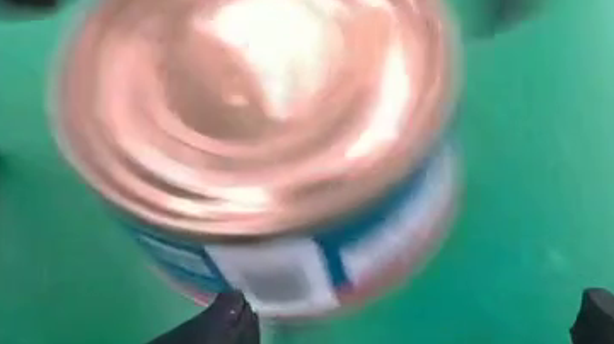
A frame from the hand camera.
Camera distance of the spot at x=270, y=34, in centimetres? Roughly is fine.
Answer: The spot at x=270, y=34 sits about 11 cm away.
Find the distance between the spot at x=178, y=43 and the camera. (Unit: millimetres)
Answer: Somewhere near 107 mm.
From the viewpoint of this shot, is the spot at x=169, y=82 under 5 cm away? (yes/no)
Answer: no
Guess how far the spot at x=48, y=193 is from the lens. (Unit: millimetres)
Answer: 155 mm, roughly.
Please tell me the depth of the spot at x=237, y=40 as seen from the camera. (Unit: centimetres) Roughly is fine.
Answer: Close to 11 cm.
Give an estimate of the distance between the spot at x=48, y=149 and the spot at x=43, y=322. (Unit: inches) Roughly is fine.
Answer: 2 in
